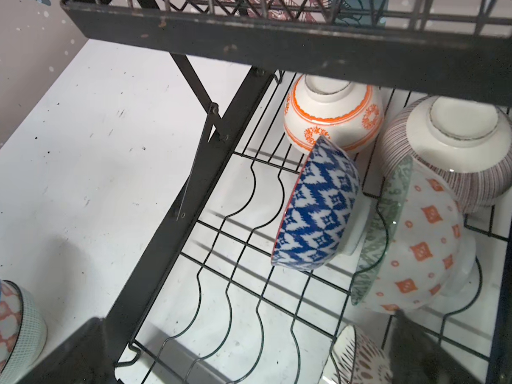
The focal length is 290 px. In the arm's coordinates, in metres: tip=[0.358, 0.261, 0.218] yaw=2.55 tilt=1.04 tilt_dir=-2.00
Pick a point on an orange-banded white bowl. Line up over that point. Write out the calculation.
Orange-banded white bowl: at (336, 109)
Going straight down, the gripper lands at: (305, 345)
Offset right in the picture ≈ 0.058 m
Offset up in the picture ≈ 0.187 m
Picture right, in the arm's axes = (cos(yaw), sin(yaw)) = (cos(2.55), sin(2.55)) = (-0.830, 0.558)
Picture up, in the arm's axes = (-sin(yaw), cos(yaw)) = (-0.558, -0.830)
Move = offset right * picture right + offset up * picture up = 0.058 * (-0.830, 0.558) + 0.187 * (-0.558, -0.830) = (-0.152, -0.123) m
New position = tip + move = (0.358, 0.261) + (-0.152, -0.123) = (0.206, 0.138) m
Distance to move = sqrt((-0.152)^2 + (-0.123)^2) = 0.196 m
Lined up already (within 0.02 m)? 0.196 >= 0.02, so no
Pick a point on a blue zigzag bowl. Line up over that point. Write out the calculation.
Blue zigzag bowl: at (328, 183)
Going straight down, the gripper lands at: (305, 345)
Offset right in the picture ≈ 0.037 m
Offset up in the picture ≈ 0.092 m
Picture right, in the arm's axes = (cos(yaw), sin(yaw)) = (cos(2.55), sin(2.55)) = (-0.830, 0.558)
Picture up, in the arm's axes = (-sin(yaw), cos(yaw)) = (-0.558, -0.830)
Move = offset right * picture right + offset up * picture up = 0.037 * (-0.830, 0.558) + 0.092 * (-0.558, -0.830) = (-0.082, -0.056) m
New position = tip + move = (0.358, 0.261) + (-0.082, -0.056) = (0.276, 0.205) m
Distance to move = sqrt((-0.082)^2 + (-0.056)^2) = 0.099 m
Lined up already (within 0.02 m)? 0.099 >= 0.02, so no
